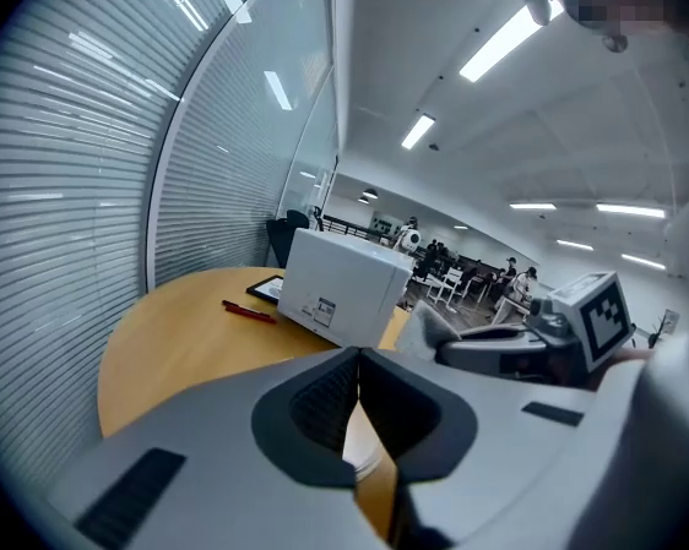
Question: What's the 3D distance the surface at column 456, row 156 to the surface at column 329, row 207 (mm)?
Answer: About 3353 mm.

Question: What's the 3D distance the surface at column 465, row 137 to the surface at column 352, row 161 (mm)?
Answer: About 2540 mm.

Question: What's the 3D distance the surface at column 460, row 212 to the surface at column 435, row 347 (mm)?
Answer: About 4990 mm.

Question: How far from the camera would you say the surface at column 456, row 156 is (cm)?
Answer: Its depth is about 327.4 cm.

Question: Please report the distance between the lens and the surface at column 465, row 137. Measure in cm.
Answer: The surface at column 465, row 137 sits about 262.8 cm away.

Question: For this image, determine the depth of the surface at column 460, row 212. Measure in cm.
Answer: The surface at column 460, row 212 sits about 397.2 cm away.

